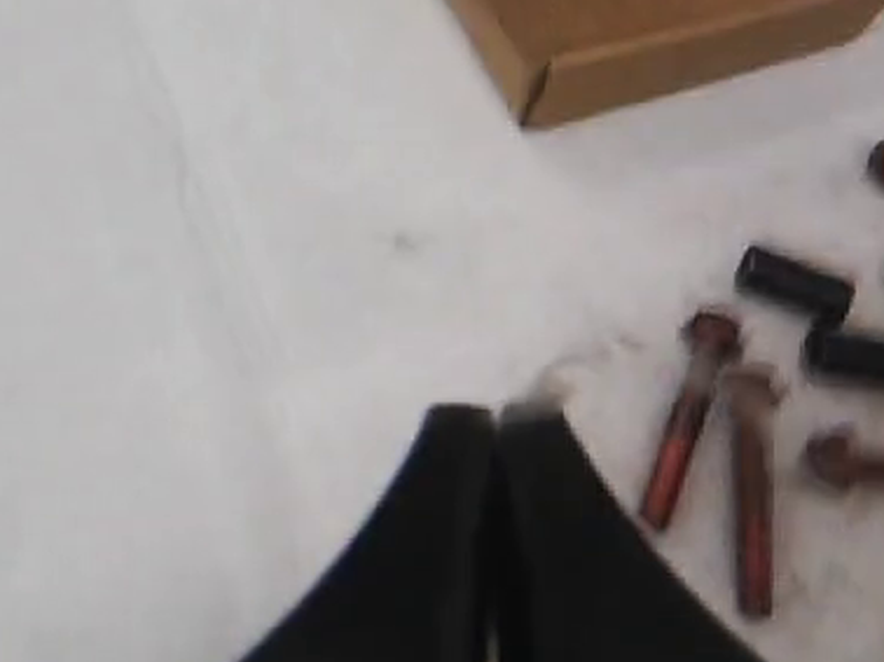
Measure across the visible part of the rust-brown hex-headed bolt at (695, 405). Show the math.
Physical size ~ 6.4 cm
Edges: (665, 527), (719, 311)
Apparent size = sqrt((719 - 665)**2 + (527 - 311)**2) = 223 px
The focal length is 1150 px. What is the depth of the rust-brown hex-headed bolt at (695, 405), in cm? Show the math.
Depth = focal length * physical size / apparent size = 1150 * 6.4 / 223 = 33.0 cm
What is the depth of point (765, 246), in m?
0.36
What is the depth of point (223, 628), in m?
0.28
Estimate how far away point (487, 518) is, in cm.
9.6
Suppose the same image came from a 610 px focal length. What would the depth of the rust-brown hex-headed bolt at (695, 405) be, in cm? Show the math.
Depth = focal length * physical size / apparent size = 610 * 6.4 / 223 = 17.5 cm
